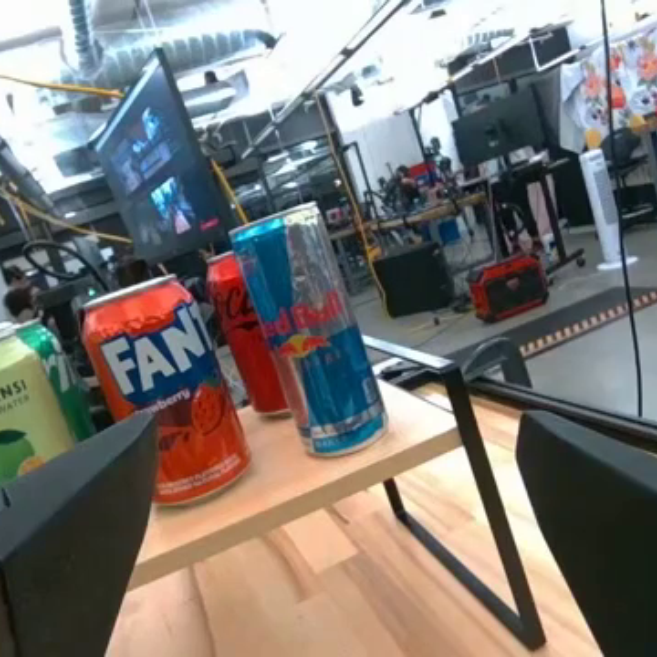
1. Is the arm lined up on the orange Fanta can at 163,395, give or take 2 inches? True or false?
false
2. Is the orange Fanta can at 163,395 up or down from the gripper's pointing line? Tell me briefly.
It's down in the gripper's frame.
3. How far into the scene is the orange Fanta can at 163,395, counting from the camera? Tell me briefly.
12.1 inches, roughly.
